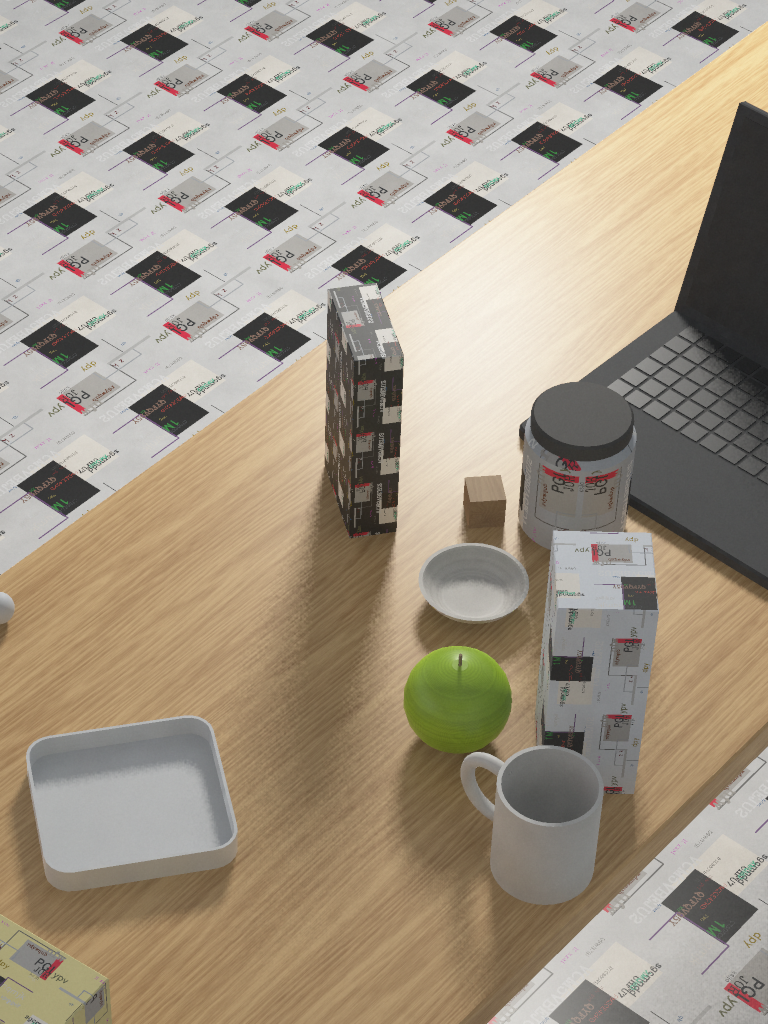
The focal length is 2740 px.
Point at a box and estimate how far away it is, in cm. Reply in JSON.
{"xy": [598, 650], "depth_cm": 181.0}
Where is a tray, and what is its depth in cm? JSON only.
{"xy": [131, 803], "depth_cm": 188.7}
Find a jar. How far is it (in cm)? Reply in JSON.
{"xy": [576, 462], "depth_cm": 201.7}
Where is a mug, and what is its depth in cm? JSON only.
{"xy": [546, 797], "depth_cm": 186.5}
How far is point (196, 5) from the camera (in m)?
3.990
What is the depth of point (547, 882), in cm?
182.1
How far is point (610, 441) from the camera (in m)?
2.011
